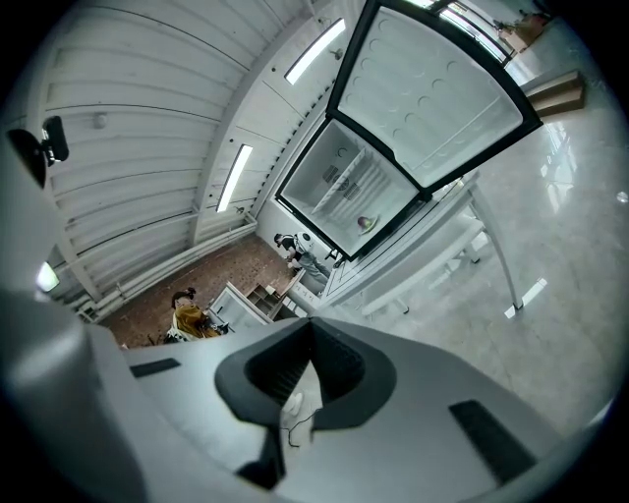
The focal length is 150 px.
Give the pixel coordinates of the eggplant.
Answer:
(368,223)

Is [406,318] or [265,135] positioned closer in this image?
[406,318]

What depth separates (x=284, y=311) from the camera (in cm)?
291.4

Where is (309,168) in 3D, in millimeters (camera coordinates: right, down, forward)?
(-21, -358, 623)

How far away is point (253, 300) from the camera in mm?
2893

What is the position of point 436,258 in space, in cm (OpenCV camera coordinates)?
(51.2, 4.6, 51.4)

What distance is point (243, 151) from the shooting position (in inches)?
68.86

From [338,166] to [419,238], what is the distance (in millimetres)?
525

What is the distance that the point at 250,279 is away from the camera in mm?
3197

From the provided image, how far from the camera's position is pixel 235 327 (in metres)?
1.743

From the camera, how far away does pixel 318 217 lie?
0.704 metres

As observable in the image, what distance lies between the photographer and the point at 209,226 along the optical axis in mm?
2782

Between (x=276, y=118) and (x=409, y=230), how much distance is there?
296.1 centimetres

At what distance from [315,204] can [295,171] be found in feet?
0.798

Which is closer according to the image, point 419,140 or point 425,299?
point 419,140

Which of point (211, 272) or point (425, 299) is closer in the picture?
point (425, 299)

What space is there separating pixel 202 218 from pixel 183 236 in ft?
1.863

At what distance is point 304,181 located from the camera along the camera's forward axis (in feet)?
2.240
